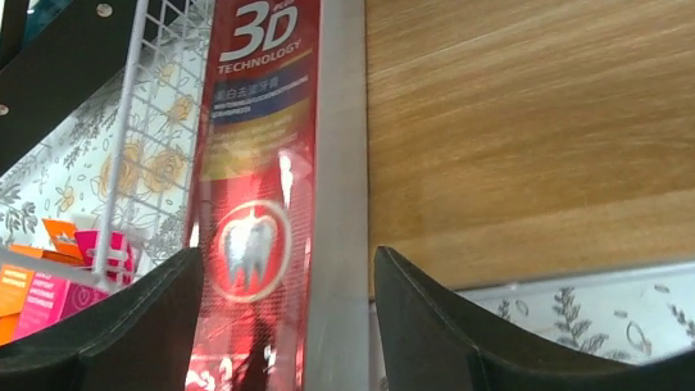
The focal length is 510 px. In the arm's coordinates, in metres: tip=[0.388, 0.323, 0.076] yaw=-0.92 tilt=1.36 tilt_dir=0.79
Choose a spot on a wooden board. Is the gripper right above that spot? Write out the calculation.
Wooden board: pixel (535, 7)
Where the gripper would land: (299, 266)
Error right in the picture ≈ 0.081 m
Error up in the picture ≈ 0.096 m
Picture right, in the arm's axes = (cos(yaw), sin(yaw)) = (cos(-0.92), sin(-0.92)) = (0.606, -0.796)
Picture up, in the arm's axes = (-sin(yaw), cos(yaw)) = (0.796, 0.606)
Move = error right · picture right + error up · picture up = 0.081 · (0.606, -0.796) + 0.096 · (0.796, 0.606) = (0.126, -0.006) m
Target = tip + move = (0.388, 0.323) + (0.126, -0.006) = (0.514, 0.317) m
Distance to move = √(0.126² + (-0.006)²) = 0.126 m
Lined up (within 0.02 m)? 0.126 ≥ 0.02, so no
